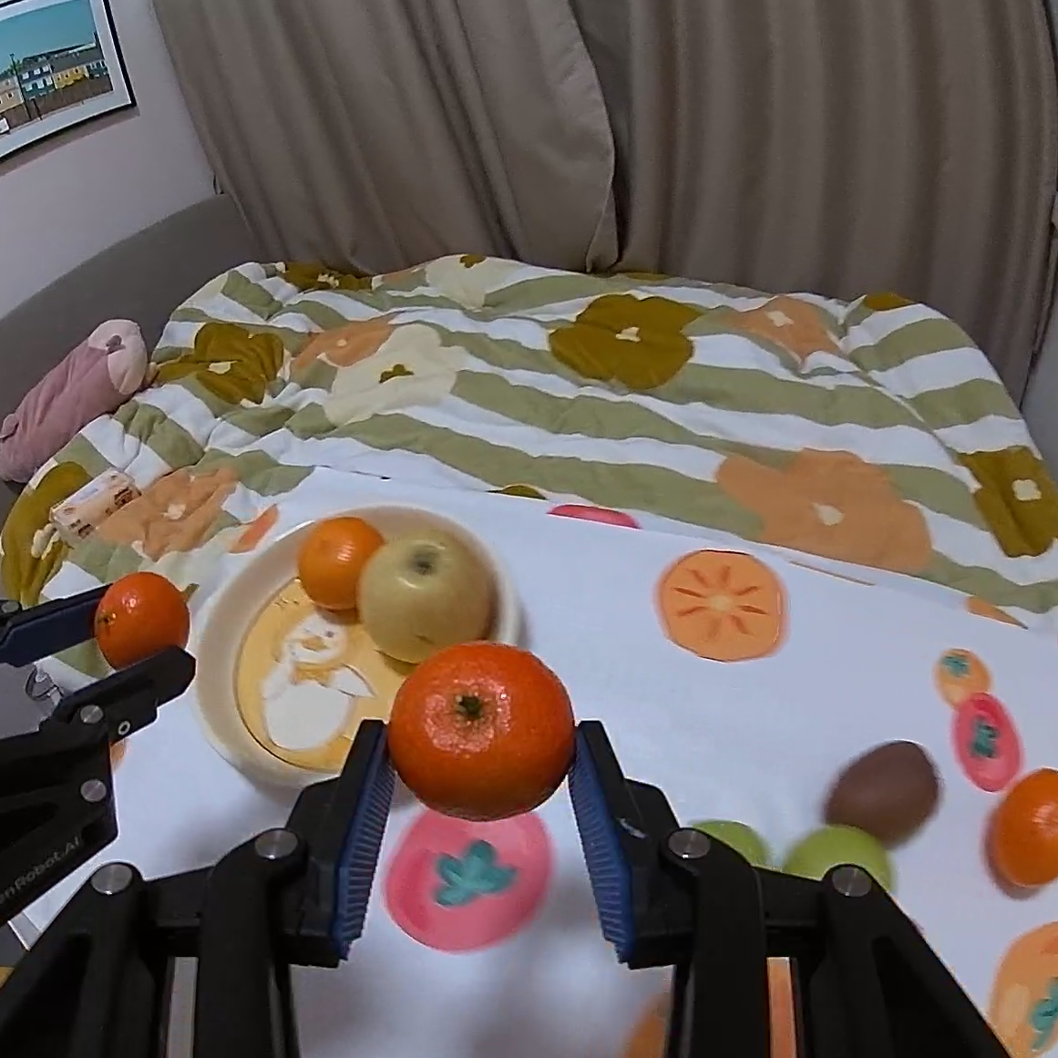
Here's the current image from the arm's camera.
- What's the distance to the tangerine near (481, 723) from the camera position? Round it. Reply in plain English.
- It's roughly 4 inches from the lens.
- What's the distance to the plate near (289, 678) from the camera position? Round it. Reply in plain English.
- It's roughly 13 inches from the lens.
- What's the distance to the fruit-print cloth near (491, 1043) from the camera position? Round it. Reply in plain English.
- It's roughly 7 inches from the lens.
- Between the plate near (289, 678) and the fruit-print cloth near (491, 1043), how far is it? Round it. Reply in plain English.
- Around 9 inches, point to point.
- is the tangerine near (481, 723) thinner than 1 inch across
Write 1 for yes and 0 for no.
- 0
